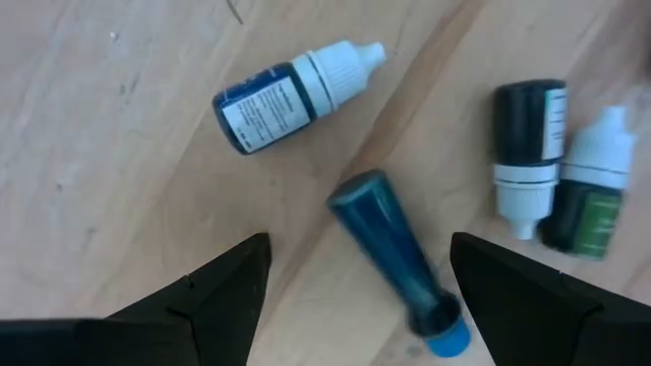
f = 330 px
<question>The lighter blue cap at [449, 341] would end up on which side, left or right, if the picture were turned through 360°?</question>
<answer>Right.</answer>
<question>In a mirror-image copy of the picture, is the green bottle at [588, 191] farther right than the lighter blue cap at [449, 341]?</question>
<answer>No.</answer>
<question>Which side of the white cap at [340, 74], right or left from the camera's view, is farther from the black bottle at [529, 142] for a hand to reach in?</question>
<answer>Left.</answer>
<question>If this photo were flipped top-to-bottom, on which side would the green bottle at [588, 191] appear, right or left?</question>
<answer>Right.</answer>
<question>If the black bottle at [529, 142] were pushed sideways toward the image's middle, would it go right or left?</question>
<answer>Left.</answer>
